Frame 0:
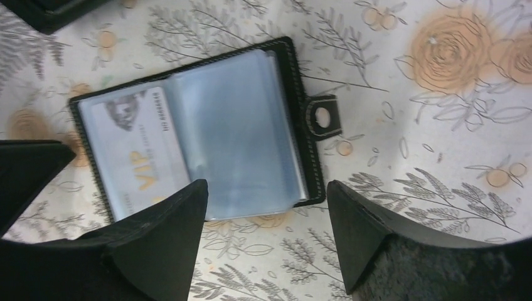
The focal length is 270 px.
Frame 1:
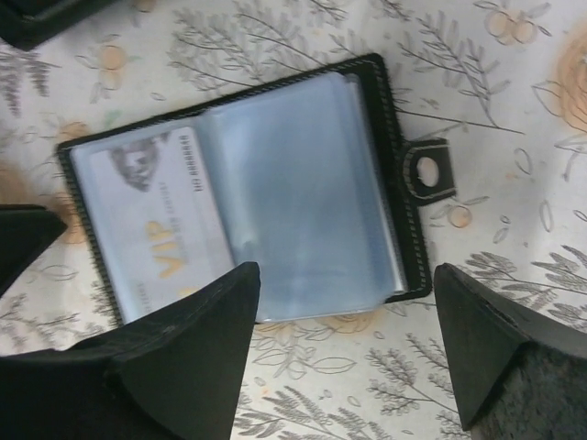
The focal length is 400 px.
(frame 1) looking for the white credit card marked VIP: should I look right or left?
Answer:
Left
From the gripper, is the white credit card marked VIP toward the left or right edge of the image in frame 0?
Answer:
Left
